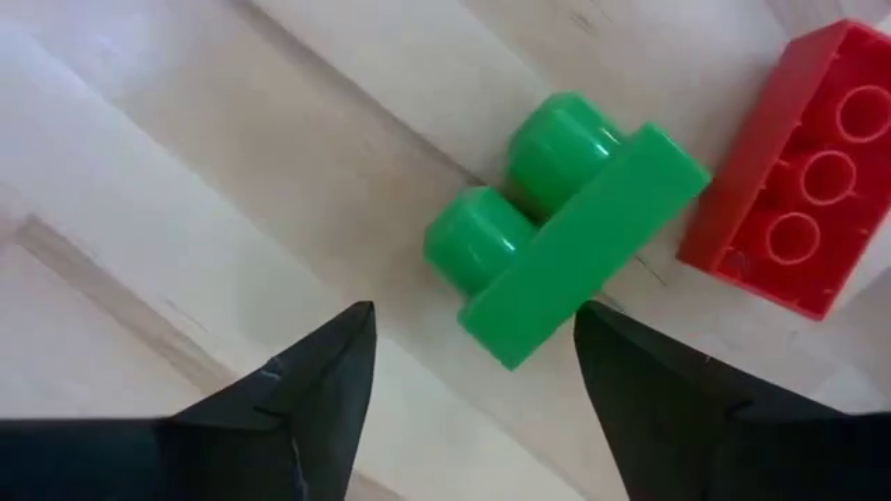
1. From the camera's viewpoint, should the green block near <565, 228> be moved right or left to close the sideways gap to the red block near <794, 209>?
Right.
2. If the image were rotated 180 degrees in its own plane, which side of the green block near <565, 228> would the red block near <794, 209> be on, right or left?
Left.
